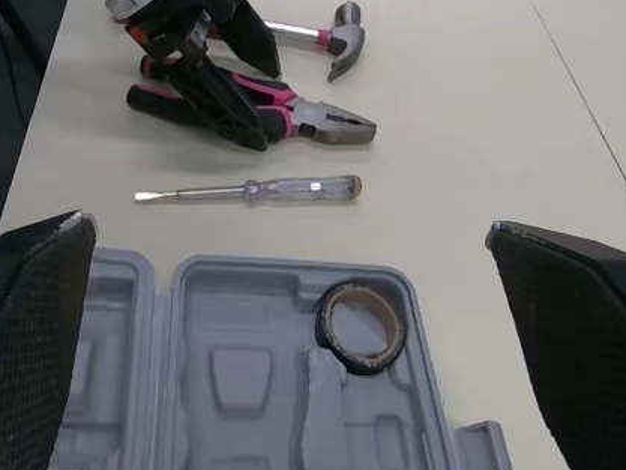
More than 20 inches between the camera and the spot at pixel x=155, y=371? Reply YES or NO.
NO
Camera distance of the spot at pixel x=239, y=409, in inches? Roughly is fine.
~10 inches
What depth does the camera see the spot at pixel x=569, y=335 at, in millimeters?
~83 millimeters
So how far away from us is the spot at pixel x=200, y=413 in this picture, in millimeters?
~251 millimeters
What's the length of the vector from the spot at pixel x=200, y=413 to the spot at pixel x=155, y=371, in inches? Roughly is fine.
~1 inch
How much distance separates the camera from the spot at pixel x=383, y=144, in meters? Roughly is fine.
~0.38 meters
